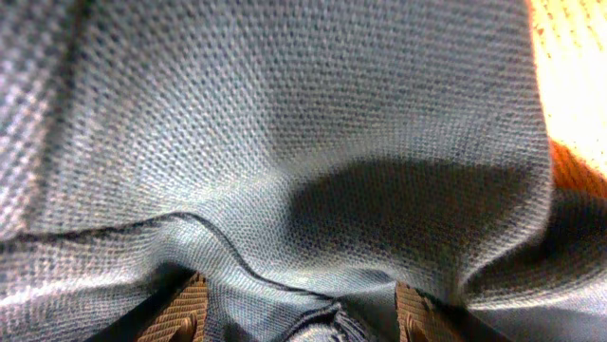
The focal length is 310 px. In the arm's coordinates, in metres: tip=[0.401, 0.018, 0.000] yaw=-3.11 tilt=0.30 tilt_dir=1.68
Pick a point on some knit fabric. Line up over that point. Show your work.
Knit fabric: at (289, 147)
Where the gripper would land: (300, 280)
Gap right in the picture ≈ -0.002 m
Gap up in the picture ≈ 0.048 m
Picture right, in the arm's axes = (cos(yaw), sin(yaw)) = (cos(-3.11), sin(-3.11)) = (-1.000, -0.032)
Picture up, in the arm's axes = (-sin(yaw), cos(yaw)) = (0.032, -1.000)
Move = gap right × picture right + gap up × picture up = -0.002 × (-1.000, -0.032) + 0.048 × (0.032, -1.000) = (0.004, -0.048) m
New position = tip + move = (0.401, 0.018) + (0.004, -0.048) = (0.405, -0.030) m
Distance to move = √(0.004² + (-0.048)²) = 0.048 m
Lined up to begin with (within 0.02 m)? 0.048 ≥ 0.02, so no
